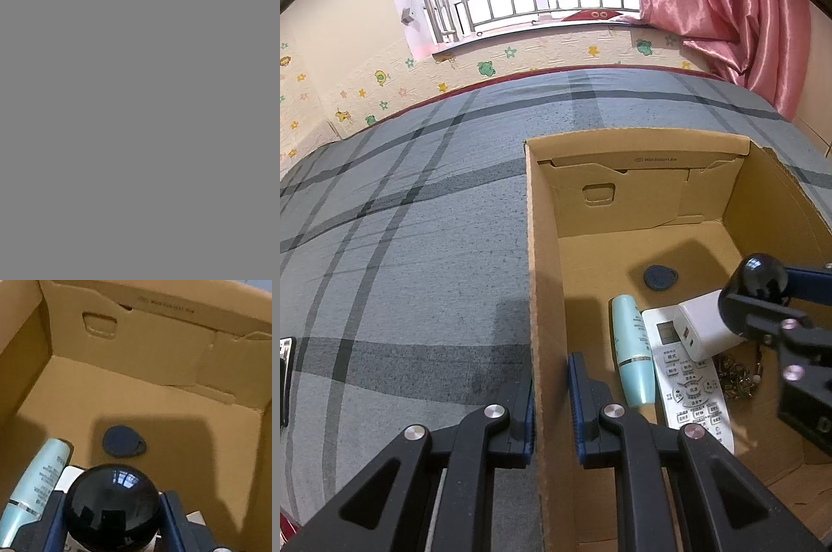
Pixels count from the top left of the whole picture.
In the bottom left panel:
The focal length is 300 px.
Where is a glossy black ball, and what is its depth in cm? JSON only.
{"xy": [113, 511], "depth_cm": 10.3}
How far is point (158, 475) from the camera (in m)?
0.221
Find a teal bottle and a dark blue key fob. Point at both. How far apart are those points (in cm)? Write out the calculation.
Teal bottle: at (35, 488), depth ≈ 19.3 cm
Dark blue key fob: at (123, 442), depth ≈ 23.1 cm
Difference across the image ≈ 6.7 cm
Depth difference = 23.1 - 19.3 = 3.8 cm
Total distance = √(difference across the image² + depth difference²) = √(6.7² + 3.8²) = 7.7 cm
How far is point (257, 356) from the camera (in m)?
0.197
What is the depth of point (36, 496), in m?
0.192
